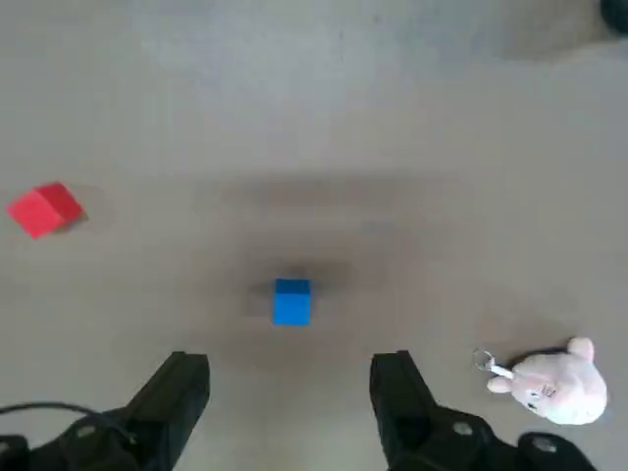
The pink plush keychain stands 6.8 cm high.
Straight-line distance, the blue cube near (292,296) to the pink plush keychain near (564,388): 29.8 cm.
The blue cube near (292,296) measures 3.5 cm across.
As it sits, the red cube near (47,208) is 3.6 cm tall.
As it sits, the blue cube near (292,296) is 3.9 cm tall.
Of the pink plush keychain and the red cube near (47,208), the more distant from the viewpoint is the pink plush keychain.
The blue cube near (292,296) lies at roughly 37.1 cm from the camera.
